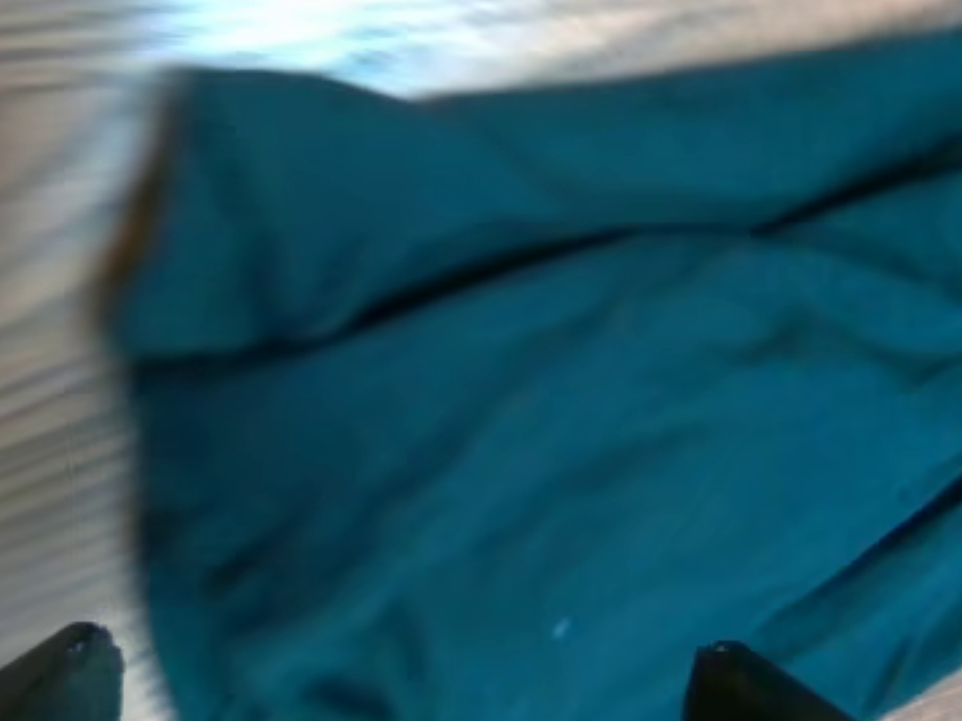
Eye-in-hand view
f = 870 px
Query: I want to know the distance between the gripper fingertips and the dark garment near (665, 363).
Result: 0.13 metres
